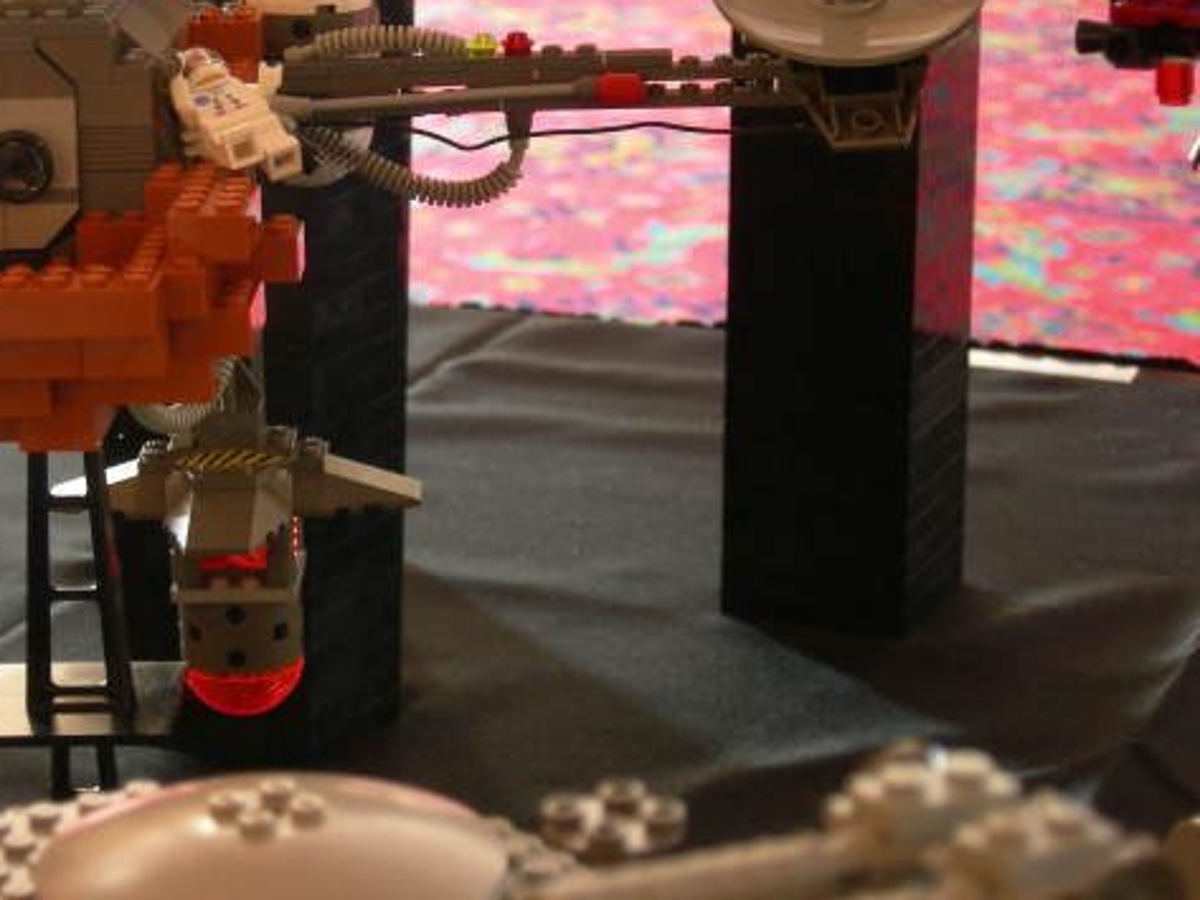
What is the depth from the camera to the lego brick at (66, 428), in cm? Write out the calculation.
Edge pixels: (18, 429), (109, 427)
Actual size across the line of sight ≈ 1.9 cm
Size in the image = sqrt((109 - 18)^2 + (429 - 427)^2) = 91 px
Focal length ≈ 3470 px
Distance from the camera = focal length * actual size / size in the image = 3470 * 1.9 / 91 = 72.5 cm
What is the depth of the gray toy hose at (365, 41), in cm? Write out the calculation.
Edge pixels: (288, 48), (468, 41)
Actual size across the line of sight ≈ 4.1 cm
Size in the image = sqrt((468 - 288)^2 + (48 - 41)^2) = 180 px
Distance from the camera = focal length * actual size / size in the image = 3470 * 4.1 / 180 = 79.0 cm
